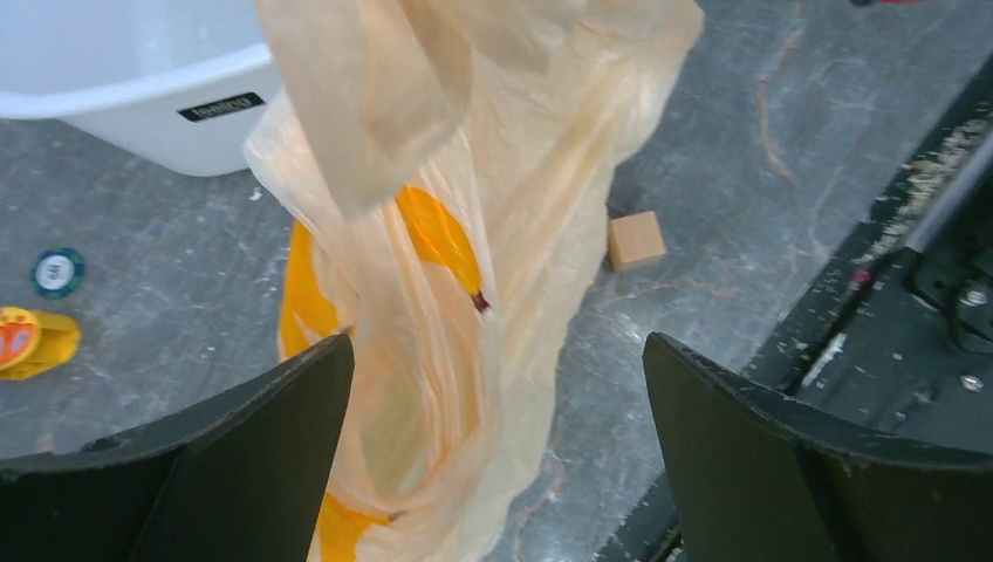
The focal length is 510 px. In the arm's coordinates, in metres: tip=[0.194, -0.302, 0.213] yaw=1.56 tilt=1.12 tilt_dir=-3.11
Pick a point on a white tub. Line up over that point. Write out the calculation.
White tub: at (159, 88)
Spot straight below the gripper: (524, 381)
Error right in the picture ~ -0.169 m
Error up in the picture ~ 0.132 m
Picture right, in the arm's axes = (cos(yaw), sin(yaw)) = (cos(1.56), sin(1.56)) = (0.011, 1.000)
Picture up, in the arm's axes = (-sin(yaw), cos(yaw)) = (-1.000, 0.011)
Move = error right * picture right + error up * picture up = -0.169 * (0.011, 1.000) + 0.132 * (-1.000, 0.011) = (-0.134, -0.168) m
Target = tip + move = (0.194, -0.302) + (-0.134, -0.168) = (0.060, -0.470) m
Distance to move = sqrt((-0.134)**2 + (-0.168)**2) = 0.215 m
Lined up to begin with (within 0.02 m)? 0.215 >= 0.02, so no
